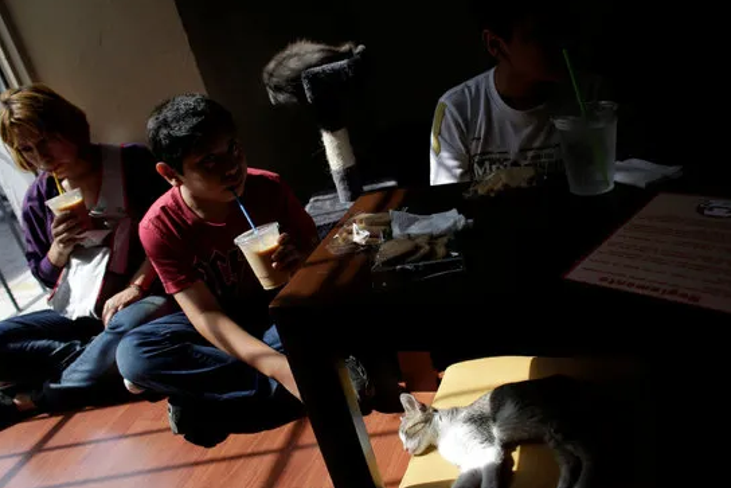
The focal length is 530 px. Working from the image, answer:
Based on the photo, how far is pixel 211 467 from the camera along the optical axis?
1646 mm

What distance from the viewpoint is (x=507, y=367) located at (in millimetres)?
1443

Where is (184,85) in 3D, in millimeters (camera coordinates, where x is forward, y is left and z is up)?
(2335, 778, 682)

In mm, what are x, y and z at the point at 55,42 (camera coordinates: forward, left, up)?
(2388, 1355, 881)

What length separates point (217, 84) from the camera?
241 cm

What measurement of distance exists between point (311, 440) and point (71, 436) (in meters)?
0.98

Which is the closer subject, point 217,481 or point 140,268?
point 217,481

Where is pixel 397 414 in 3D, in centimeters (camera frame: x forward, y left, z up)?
(164, -10, -53)

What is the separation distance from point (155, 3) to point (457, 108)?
1.38m

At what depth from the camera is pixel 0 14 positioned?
2.35 meters

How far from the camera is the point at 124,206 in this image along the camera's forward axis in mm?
2029

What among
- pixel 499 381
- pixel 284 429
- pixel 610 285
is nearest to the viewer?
pixel 610 285

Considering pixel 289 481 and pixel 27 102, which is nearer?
pixel 289 481

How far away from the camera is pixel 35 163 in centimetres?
197

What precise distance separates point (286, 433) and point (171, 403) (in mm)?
431

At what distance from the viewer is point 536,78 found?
1.52 m

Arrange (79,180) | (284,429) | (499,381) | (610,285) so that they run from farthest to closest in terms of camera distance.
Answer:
(79,180), (284,429), (499,381), (610,285)

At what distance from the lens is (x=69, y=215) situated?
1946 millimetres

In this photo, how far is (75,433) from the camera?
199 centimetres

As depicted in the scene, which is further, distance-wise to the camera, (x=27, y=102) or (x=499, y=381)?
(x=27, y=102)

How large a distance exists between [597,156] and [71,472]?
6.12ft

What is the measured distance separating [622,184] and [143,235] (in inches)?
53.7

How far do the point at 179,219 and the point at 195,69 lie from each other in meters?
0.92
